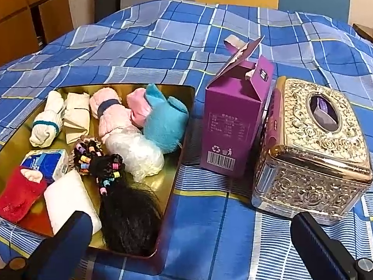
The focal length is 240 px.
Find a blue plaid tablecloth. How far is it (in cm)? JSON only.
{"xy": [270, 244], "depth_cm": 23.0}
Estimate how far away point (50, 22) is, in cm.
109.7
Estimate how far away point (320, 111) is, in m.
0.246
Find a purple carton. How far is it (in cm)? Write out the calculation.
Location: (231, 120)
Opposite edges: (204, 96), (263, 111)
Span in the image = sqrt((263 - 204)^2 + (111 - 96)^2) = 61 px
Actual span: about 6.2 cm
Distance = focal length * actual span / span in the image = 240 * 6.2 / 61 = 24.4 cm
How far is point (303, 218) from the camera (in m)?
0.095
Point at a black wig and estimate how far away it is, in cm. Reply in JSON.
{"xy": [131, 217], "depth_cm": 22.9}
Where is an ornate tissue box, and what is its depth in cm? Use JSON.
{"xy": [313, 151], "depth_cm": 19.8}
